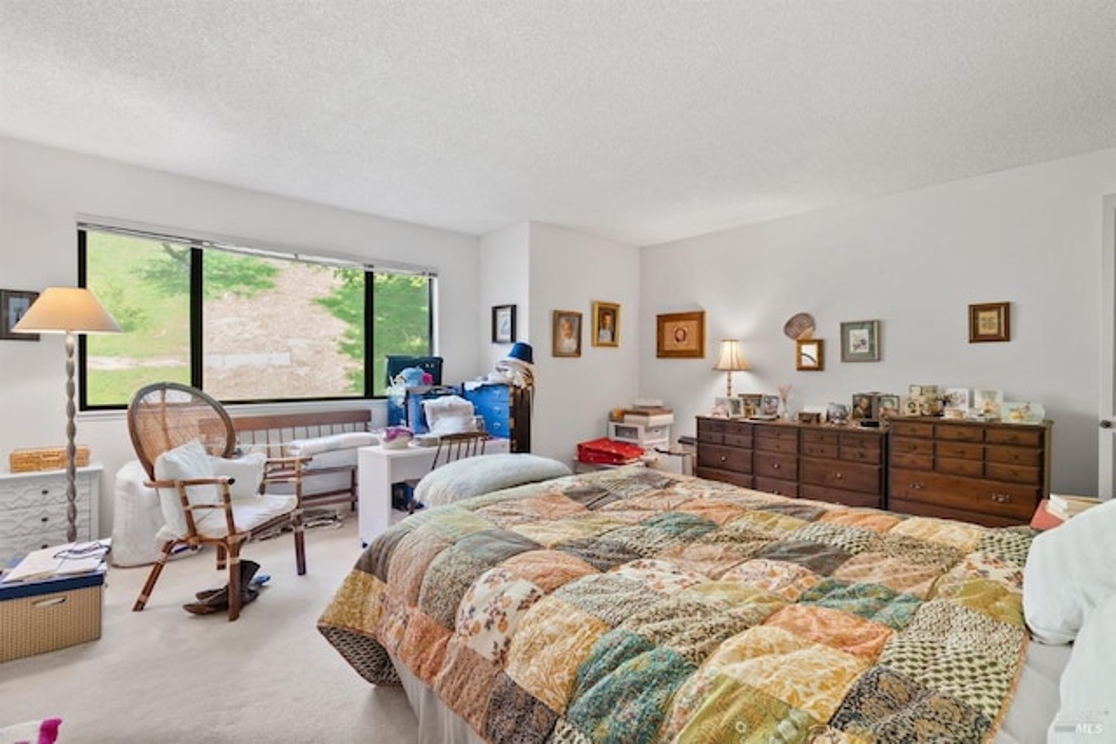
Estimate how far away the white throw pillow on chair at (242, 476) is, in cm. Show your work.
Edge pixels: (211, 461), (266, 461)
Physical span: about 33.6 cm
Span in pixels = 266 - 211 = 55 px
Focal length: about 500 px
Depth = focal length * physical span / span in pixels = 500 * 33.6 / 55 = 305.5 cm
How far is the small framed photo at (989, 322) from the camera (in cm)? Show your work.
Edge pixels: (968, 322), (1010, 322)
Physical span: about 30.1 cm
Span in pixels = 1010 - 968 = 42 px
Depth = focal length * physical span / span in pixels = 500 * 30.1 / 42 = 358.3 cm
